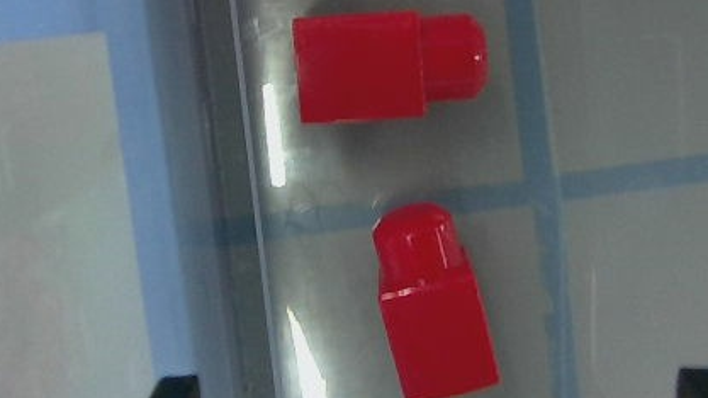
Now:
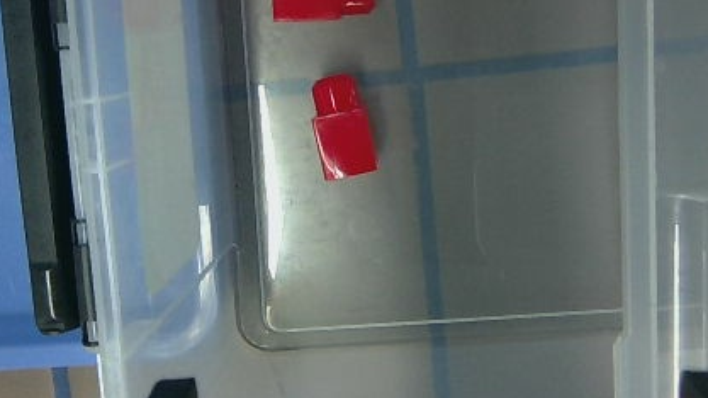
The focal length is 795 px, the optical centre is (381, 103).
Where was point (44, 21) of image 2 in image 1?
out of view
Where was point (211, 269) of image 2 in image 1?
out of view
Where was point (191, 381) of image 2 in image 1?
on the gripper
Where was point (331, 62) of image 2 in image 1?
[406, 177]
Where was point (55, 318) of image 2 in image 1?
out of view
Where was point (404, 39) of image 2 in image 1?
[531, 130]
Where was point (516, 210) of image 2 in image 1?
out of view
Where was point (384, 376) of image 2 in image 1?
out of view
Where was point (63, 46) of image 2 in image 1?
out of view
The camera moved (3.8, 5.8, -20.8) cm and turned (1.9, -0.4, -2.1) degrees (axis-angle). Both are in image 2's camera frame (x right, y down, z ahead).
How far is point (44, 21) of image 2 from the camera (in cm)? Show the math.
Match in image 1: out of view, so can't triangulate
Estimated depth: about 33.3 cm
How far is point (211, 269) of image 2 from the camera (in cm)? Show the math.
Match in image 1: out of view, so can't triangulate
Estimated depth: about 44.8 cm
